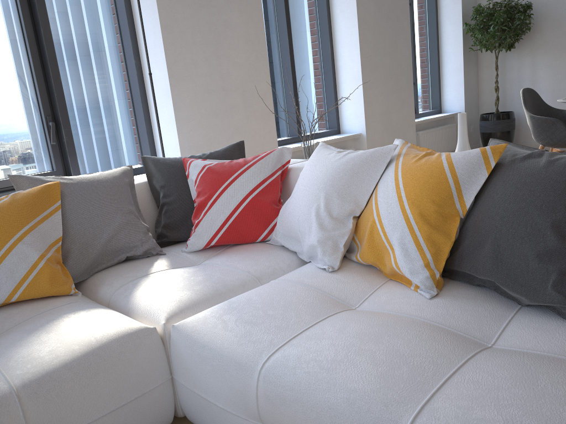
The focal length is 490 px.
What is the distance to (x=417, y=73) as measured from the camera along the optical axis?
6.66 m

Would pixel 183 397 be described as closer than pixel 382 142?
Yes

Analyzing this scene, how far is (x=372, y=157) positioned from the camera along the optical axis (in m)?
1.76

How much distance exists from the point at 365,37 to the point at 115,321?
4357 mm

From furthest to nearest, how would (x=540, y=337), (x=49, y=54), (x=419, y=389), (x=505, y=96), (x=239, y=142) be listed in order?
1. (x=505, y=96)
2. (x=49, y=54)
3. (x=239, y=142)
4. (x=540, y=337)
5. (x=419, y=389)

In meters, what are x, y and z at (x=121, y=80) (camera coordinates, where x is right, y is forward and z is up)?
(-1.23, 3.74, 1.00)

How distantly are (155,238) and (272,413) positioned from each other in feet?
4.58

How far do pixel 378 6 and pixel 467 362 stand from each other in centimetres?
481

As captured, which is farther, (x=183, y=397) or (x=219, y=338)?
(x=183, y=397)

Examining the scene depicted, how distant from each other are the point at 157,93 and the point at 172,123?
266 mm

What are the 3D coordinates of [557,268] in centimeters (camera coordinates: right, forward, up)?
(67, 120, -14)

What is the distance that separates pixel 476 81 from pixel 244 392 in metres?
6.73

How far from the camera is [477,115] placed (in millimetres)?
7011

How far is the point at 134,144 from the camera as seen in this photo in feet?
12.6

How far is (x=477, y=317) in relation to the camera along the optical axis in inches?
51.0

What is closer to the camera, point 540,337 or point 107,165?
point 540,337

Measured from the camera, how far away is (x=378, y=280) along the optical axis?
63.3 inches

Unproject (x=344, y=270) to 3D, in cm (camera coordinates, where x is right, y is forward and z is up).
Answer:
(21, 169, -20)

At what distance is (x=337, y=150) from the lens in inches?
80.3

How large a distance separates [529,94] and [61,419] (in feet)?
15.2

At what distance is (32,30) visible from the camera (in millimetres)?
3235

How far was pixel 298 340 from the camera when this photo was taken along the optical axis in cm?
128

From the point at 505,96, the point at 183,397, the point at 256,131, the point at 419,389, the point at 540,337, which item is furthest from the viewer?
the point at 505,96
